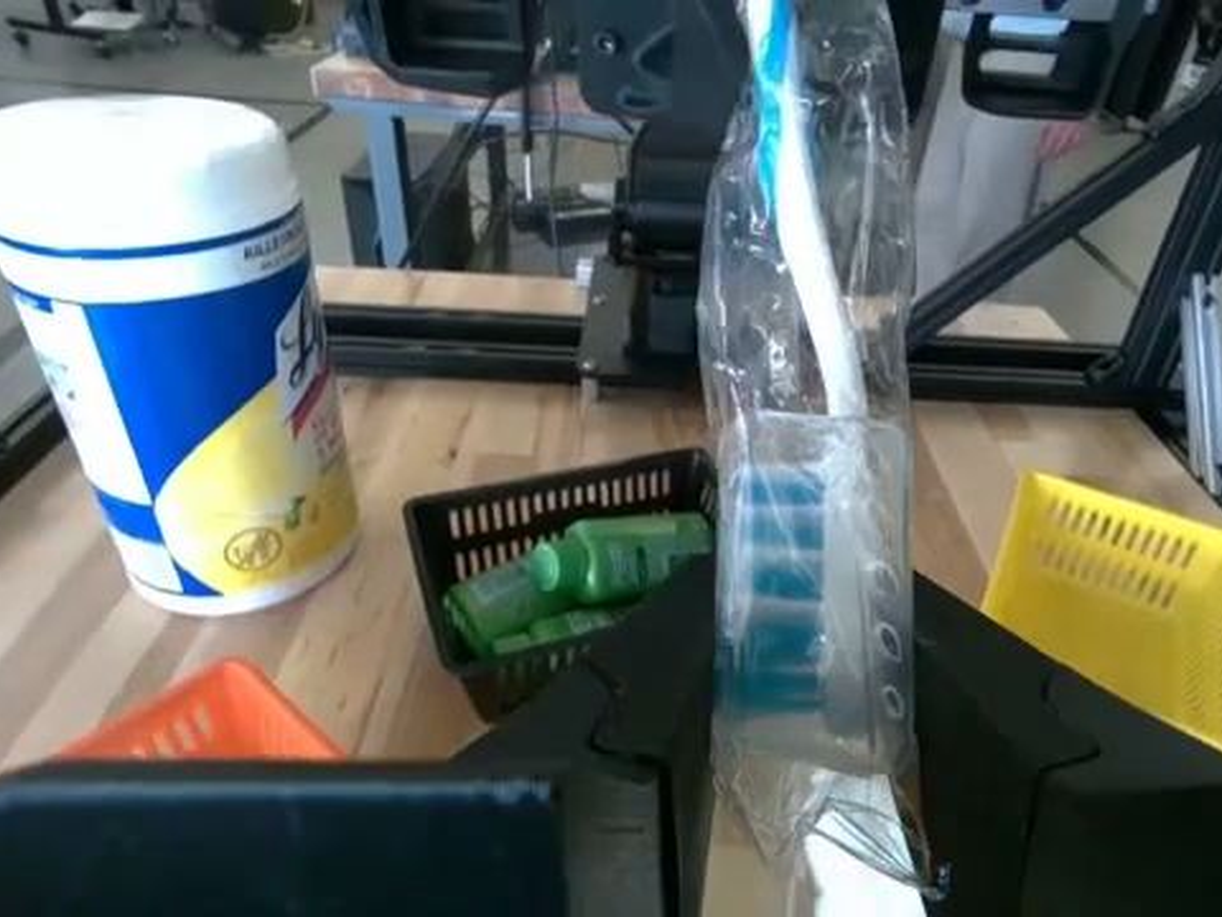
(1) Work out how long the tall white canister is. Answer in metres.
Solution: around 0.225 m
(2) Next, the distance between the tall white canister at [166, 357] and the yellow bin at [1126, 599]. Answer in metres.
Solution: around 0.474 m
